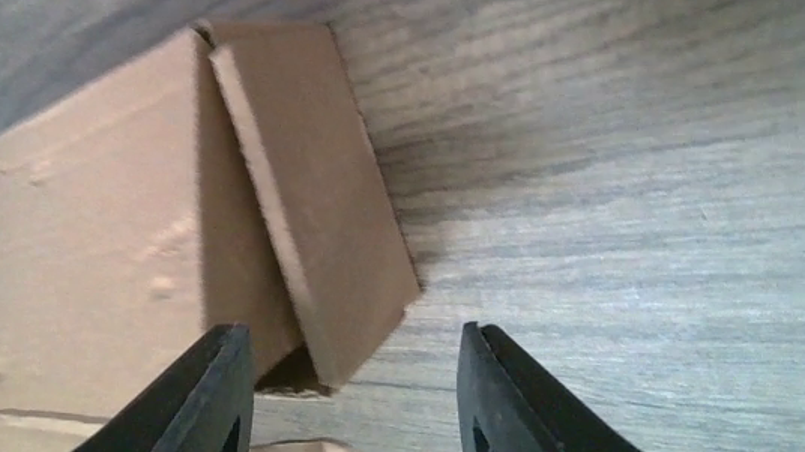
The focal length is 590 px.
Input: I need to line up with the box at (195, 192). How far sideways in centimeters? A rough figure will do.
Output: 4 left
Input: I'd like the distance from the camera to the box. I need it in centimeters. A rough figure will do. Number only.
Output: 13
